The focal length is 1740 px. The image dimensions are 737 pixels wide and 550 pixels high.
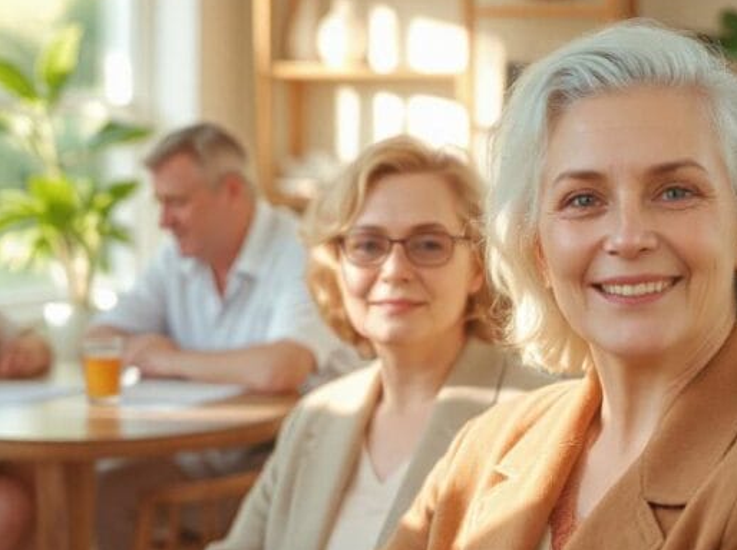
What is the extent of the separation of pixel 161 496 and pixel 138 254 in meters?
2.72

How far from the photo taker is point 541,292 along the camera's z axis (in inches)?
68.1

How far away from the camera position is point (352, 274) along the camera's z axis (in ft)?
8.19

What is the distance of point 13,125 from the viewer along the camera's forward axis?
5263mm

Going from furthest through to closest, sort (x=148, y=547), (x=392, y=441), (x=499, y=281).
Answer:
(x=148, y=547)
(x=392, y=441)
(x=499, y=281)

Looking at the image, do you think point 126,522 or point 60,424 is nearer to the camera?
point 60,424

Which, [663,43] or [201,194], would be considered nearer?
[663,43]

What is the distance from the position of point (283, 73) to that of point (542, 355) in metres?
4.30

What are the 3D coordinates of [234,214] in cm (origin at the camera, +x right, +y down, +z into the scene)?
(-33, -15, 425)

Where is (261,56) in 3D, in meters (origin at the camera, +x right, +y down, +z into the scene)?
(-0.37, -0.75, 6.00)

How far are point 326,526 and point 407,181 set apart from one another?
51 centimetres

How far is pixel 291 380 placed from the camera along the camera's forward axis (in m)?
3.84

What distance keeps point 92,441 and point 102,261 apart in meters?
2.20

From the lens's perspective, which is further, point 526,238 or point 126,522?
point 126,522

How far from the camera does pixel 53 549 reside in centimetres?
351

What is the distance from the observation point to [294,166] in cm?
611

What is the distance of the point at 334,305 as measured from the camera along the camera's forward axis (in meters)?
2.65

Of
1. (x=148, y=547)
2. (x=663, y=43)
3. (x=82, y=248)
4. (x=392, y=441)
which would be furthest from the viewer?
(x=82, y=248)

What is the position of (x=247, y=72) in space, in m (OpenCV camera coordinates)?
(-0.44, -0.74, 6.36)

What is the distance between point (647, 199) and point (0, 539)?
2750 mm

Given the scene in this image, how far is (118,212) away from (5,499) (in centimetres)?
216

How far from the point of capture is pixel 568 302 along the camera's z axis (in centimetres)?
158

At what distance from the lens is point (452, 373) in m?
2.46
